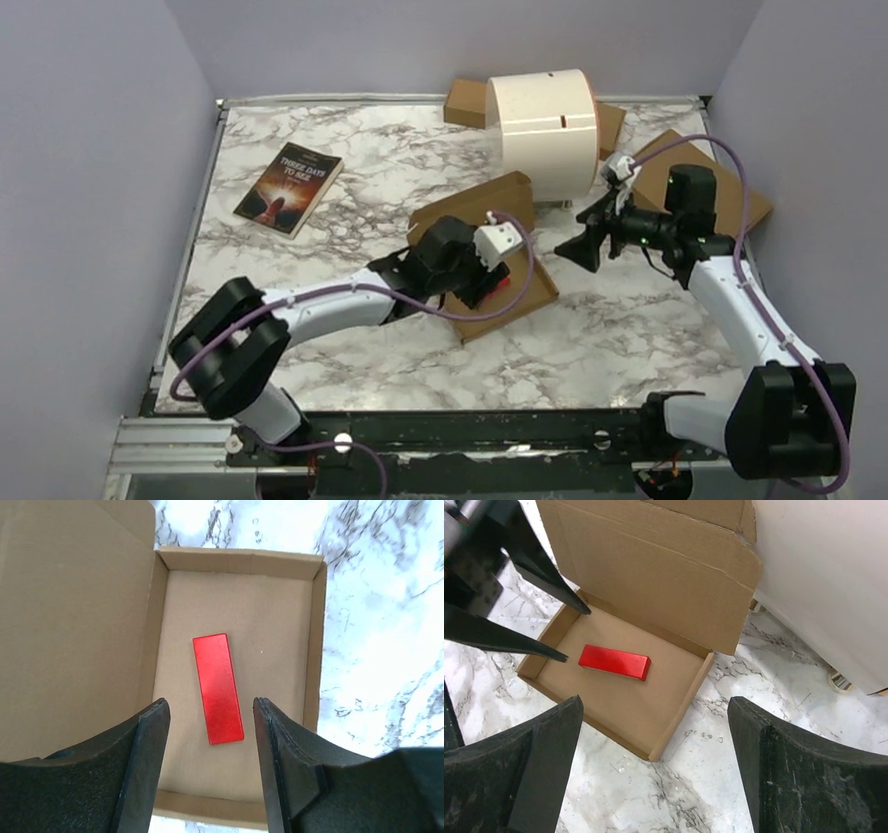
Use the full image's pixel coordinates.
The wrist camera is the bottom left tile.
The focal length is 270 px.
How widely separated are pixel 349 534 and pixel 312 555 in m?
0.07

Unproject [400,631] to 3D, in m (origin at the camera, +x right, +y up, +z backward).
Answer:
(0.149, 0.033, -0.229)

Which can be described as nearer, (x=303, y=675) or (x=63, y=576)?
(x=63, y=576)

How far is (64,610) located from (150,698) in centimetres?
10.4

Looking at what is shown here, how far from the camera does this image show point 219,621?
0.24 m

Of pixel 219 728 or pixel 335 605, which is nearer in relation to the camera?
pixel 219 728

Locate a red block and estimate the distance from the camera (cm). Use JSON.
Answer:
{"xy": [217, 687], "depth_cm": 21.5}

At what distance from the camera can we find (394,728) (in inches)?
8.73

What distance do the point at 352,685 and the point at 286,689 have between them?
55 mm

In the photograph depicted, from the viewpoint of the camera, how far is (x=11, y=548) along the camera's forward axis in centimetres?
12.1

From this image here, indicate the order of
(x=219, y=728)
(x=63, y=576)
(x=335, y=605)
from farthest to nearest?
(x=335, y=605) > (x=219, y=728) > (x=63, y=576)

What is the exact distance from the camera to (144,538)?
19.8 centimetres

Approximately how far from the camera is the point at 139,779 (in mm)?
95

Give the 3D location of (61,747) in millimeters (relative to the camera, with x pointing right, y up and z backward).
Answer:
(-89, -42, -147)

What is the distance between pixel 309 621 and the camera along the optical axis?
0.23 meters

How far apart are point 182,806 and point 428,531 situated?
0.31 metres

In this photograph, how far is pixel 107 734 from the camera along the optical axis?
0.09 meters

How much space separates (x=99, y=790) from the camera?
0.215 ft

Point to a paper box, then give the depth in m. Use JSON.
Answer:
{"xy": [277, 625], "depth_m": 0.233}
